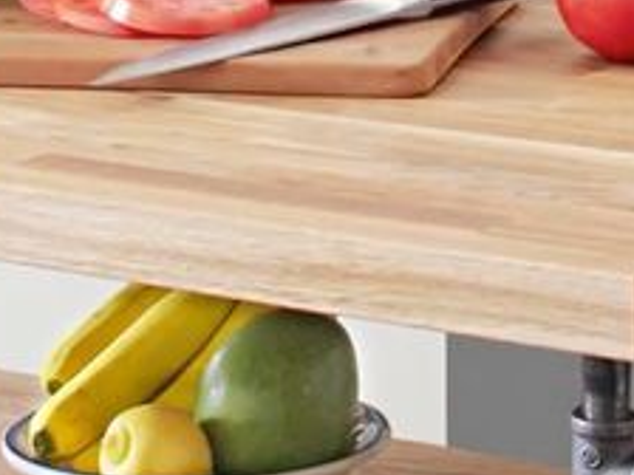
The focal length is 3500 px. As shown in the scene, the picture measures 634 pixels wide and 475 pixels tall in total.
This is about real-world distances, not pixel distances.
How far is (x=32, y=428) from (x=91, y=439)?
0.04 metres

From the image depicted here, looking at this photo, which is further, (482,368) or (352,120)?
(482,368)

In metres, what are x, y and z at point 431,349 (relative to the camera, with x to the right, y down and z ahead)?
(0.11, 0.11, 3.43)

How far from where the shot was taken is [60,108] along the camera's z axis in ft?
6.95

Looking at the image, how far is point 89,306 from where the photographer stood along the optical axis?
373 centimetres

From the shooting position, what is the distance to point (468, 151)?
200 centimetres

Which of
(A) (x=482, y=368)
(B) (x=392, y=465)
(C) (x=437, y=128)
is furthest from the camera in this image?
(A) (x=482, y=368)

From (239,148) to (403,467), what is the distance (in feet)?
1.54

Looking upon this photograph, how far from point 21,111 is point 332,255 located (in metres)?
0.37

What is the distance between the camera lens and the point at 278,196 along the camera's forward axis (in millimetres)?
1892

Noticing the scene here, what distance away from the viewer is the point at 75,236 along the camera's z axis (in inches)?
74.7

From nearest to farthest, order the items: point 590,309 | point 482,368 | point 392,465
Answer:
1. point 590,309
2. point 392,465
3. point 482,368

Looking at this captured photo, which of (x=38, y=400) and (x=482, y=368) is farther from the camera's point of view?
(x=482, y=368)

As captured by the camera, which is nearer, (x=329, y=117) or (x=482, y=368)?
(x=329, y=117)

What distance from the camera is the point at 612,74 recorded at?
2.20m

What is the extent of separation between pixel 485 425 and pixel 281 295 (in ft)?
5.44

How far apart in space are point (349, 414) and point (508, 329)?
53 cm

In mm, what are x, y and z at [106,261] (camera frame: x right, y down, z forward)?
(-114, 13, 1893)

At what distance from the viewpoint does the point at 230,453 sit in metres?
2.23

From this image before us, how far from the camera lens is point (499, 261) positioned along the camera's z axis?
5.77 feet

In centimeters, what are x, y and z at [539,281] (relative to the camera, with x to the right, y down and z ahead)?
(11, 2, 175)

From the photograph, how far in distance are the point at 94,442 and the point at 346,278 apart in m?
0.54

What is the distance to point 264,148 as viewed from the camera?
6.59ft
